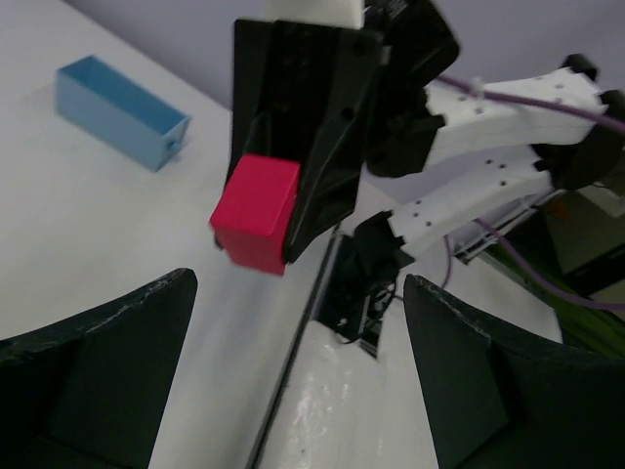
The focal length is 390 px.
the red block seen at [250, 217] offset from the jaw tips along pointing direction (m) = 0.03
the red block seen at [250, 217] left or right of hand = left
